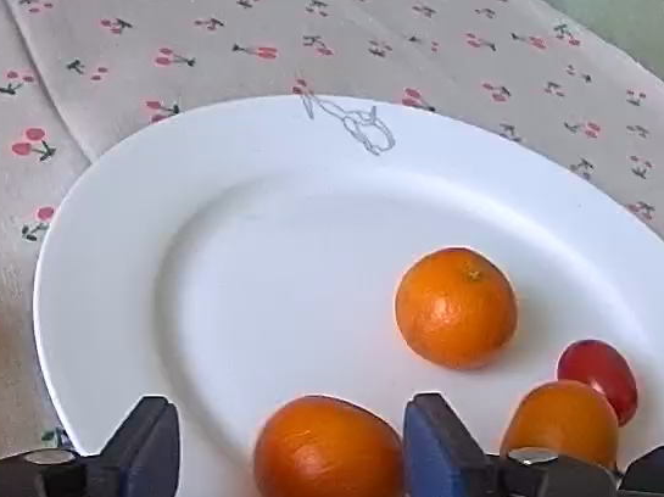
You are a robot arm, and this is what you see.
> If the cherry tomato at pixel [596, 364] were stacked directly on top of the large round orange mandarin at pixel [453, 299], which way would the cherry tomato at pixel [596, 364] have to shift sideways in the image: right or left?
left
> If the cherry tomato at pixel [596, 364] were pushed straight away from the large round orange mandarin at pixel [453, 299], which way would it move from the camera's view, right or left?
right
